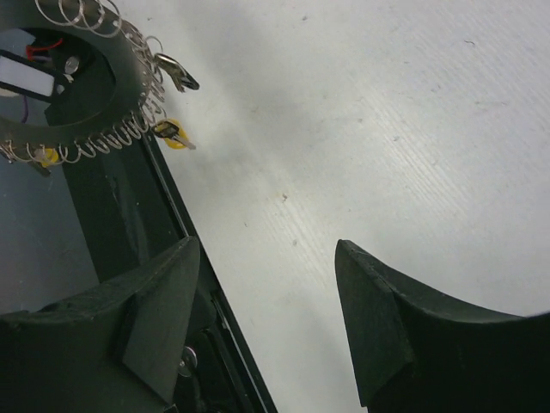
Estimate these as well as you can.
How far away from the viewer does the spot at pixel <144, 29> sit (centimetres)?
45.0 centimetres.
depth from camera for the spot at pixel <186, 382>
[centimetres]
34.0 centimetres.
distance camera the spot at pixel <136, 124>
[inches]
10.2 inches.
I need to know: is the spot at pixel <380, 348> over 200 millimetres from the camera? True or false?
False.
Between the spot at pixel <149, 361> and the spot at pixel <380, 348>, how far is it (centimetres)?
6.3 centimetres.
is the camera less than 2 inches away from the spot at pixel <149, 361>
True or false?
False.
